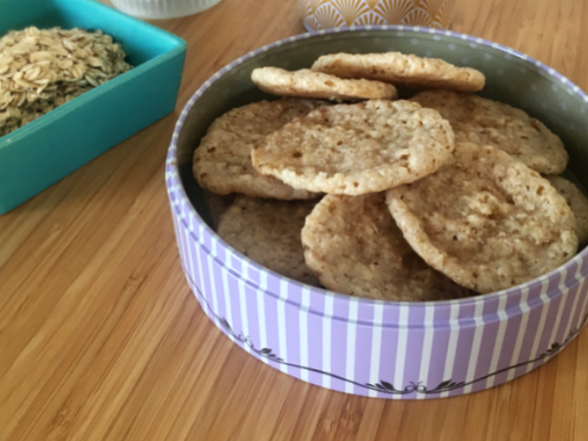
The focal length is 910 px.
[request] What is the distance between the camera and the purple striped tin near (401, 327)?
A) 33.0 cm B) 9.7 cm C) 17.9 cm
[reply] A)
